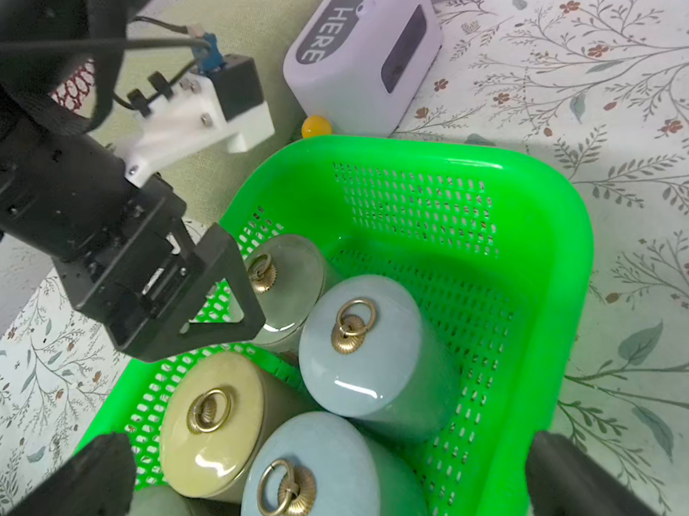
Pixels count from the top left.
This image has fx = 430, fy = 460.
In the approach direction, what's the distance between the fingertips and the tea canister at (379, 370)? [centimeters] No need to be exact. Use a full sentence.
Along the gripper's pointing direction, the tea canister at (379, 370) lies ahead of the fingertips by 11 centimeters.
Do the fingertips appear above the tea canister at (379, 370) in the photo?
No.
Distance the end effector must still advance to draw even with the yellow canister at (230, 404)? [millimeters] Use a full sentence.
The forward offset of the yellow canister at (230, 404) from the gripper's fingertips along the gripper's axis is 121 millimeters.
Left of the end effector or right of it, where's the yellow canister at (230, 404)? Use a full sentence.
To grasp the yellow canister at (230, 404), the jaws have to slide left.
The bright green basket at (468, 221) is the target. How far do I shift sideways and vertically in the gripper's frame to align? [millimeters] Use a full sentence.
The in-plane displacement from the gripper axis to the bright green basket at (468, 221) amounts to 99 millimeters right and 54 millimeters down.
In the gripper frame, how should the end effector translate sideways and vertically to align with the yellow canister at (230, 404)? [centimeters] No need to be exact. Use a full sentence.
The in-plane displacement from the gripper axis to the yellow canister at (230, 404) amounts to 6 centimeters left and 12 centimeters down.
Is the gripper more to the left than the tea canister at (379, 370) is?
Yes.
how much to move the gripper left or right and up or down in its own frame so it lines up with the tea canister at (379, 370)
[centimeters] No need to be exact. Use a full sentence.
The alignment correction needed for the tea canister at (379, 370) in the tool frame is 3 centimeters right and 8 centimeters down.
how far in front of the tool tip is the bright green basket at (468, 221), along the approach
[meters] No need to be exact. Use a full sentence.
In the pointing direction, the distance still to close between the jaws and the bright green basket at (468, 221) is 0.22 meters.
